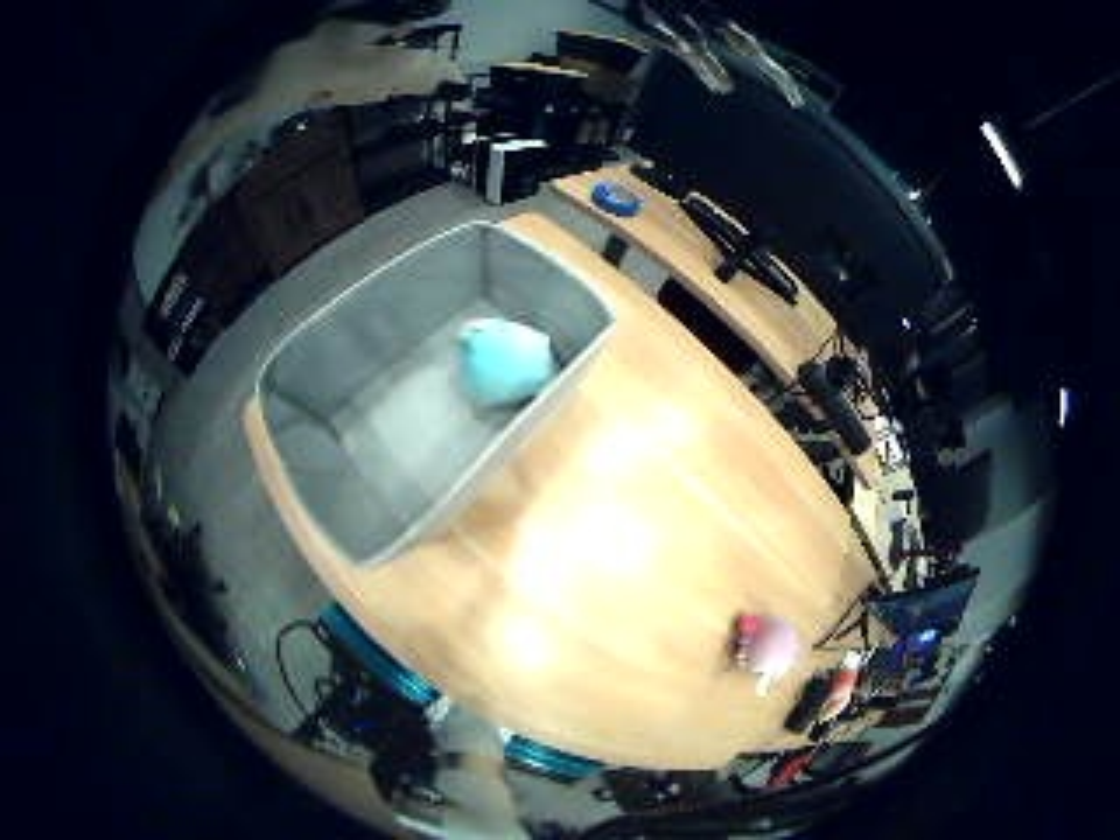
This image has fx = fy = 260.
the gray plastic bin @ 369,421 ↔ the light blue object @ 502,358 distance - 22.0 centimeters
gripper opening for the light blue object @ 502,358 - 10.9 centimeters
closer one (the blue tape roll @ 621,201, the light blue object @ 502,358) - the light blue object
